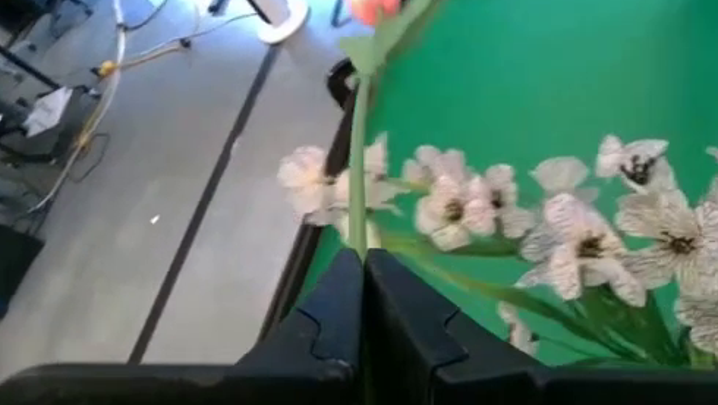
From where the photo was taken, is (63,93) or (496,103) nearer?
(496,103)

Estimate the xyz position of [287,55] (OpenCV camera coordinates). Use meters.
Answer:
(-0.353, -0.728, 2.303)

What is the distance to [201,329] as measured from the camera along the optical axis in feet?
5.712

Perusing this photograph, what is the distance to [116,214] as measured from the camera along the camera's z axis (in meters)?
2.340

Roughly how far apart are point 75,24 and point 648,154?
4.752m

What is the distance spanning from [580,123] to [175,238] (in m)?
1.891

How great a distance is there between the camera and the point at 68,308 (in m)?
2.158

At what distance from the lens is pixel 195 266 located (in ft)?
6.265

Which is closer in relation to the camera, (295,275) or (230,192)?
(295,275)

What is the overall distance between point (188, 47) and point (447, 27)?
2573 mm

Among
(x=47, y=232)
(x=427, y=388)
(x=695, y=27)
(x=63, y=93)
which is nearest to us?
(x=427, y=388)

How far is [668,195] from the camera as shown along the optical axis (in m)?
0.159

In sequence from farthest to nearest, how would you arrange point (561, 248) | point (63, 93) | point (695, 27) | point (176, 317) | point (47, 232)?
point (63, 93), point (47, 232), point (176, 317), point (695, 27), point (561, 248)

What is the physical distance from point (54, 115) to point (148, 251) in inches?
61.15

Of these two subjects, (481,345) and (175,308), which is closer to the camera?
(481,345)

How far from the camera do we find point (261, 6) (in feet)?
7.553

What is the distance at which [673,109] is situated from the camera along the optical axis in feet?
1.472

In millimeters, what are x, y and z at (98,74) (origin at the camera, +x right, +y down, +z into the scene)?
(-1861, -917, 3218)

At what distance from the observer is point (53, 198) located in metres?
2.694

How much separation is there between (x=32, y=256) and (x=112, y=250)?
0.661 m

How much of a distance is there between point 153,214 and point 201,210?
1.056 feet

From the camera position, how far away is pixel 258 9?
2.333 m

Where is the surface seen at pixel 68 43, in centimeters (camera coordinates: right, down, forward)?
(-245.7, -134.4, 376.3)
